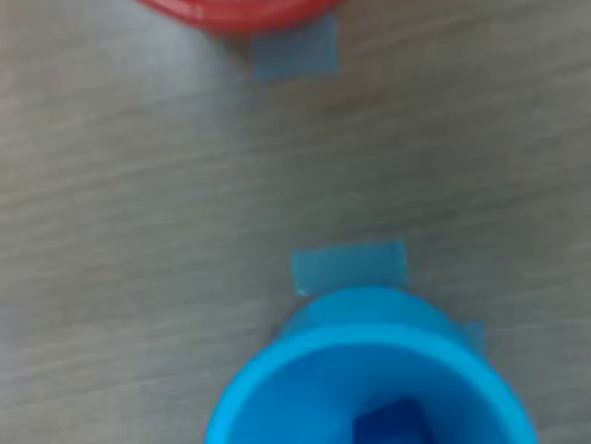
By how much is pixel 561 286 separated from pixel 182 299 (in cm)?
14.5

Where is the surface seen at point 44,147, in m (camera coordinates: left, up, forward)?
(0.097, 0.029, 0.283)

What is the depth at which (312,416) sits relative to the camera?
0.930ft

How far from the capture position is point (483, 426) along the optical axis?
247 mm

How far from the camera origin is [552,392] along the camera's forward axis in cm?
28.0

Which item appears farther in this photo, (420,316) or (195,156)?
(195,156)

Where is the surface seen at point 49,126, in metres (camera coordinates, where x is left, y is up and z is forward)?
(0.095, 0.037, 0.281)

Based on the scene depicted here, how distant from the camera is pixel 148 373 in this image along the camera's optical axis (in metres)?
0.296

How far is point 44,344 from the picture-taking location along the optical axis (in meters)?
0.299

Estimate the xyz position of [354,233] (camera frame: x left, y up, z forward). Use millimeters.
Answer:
(-22, -4, 276)

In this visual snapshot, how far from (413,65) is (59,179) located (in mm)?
142

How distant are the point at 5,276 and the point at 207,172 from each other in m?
0.095

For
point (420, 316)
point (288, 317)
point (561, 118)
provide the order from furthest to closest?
point (288, 317)
point (561, 118)
point (420, 316)

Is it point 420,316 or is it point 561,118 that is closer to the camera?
point 420,316

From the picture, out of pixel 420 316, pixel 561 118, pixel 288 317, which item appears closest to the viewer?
pixel 420 316

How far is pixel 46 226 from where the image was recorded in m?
0.289

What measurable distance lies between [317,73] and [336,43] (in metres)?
0.012

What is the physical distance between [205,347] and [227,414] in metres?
0.077

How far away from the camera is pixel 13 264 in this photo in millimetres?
293

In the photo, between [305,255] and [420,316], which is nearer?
[420,316]

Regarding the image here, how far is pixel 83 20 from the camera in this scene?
0.891 ft

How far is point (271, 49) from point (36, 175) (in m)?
0.105

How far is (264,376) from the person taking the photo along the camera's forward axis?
0.701ft
